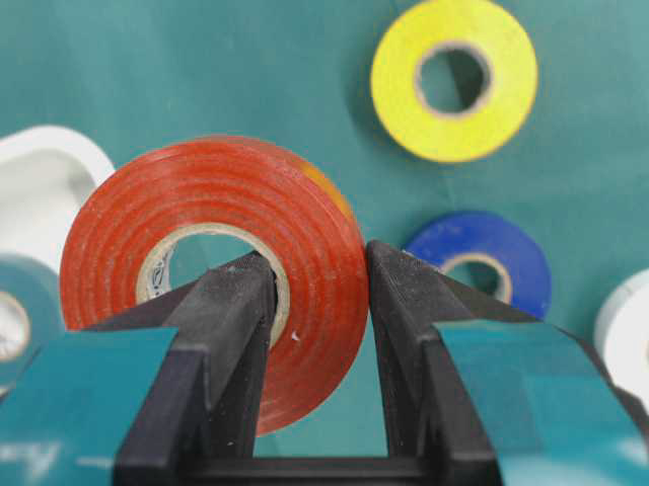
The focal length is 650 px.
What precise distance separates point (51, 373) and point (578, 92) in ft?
0.973

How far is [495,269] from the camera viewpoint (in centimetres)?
33.0

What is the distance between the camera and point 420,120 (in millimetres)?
305

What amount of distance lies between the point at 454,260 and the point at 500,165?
2.12 inches

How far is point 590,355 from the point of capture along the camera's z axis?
0.270 feet

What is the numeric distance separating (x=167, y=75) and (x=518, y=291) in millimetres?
207

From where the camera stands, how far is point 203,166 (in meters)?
0.140

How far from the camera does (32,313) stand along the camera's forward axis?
0.348 m

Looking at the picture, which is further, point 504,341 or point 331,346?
point 331,346

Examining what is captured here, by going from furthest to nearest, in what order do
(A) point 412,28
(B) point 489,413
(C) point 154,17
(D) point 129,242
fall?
1. (C) point 154,17
2. (A) point 412,28
3. (D) point 129,242
4. (B) point 489,413

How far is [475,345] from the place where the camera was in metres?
0.088

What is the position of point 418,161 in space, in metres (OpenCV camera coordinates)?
(0.053, -0.039, 0.327)

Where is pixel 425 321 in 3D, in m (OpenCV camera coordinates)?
(0.017, 0.013, 0.098)

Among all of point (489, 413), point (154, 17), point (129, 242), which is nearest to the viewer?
point (489, 413)

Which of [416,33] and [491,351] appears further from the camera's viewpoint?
[416,33]

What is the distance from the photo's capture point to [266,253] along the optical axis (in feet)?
0.478

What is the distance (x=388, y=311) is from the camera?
119 millimetres

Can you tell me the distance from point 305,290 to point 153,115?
218 mm

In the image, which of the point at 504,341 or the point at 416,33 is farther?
the point at 416,33

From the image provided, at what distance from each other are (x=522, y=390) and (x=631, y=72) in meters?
0.282

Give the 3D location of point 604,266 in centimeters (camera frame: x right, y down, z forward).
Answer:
(14.8, 1.5, 32.8)

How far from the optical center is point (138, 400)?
7.7cm

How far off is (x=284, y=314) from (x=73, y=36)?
0.249 m
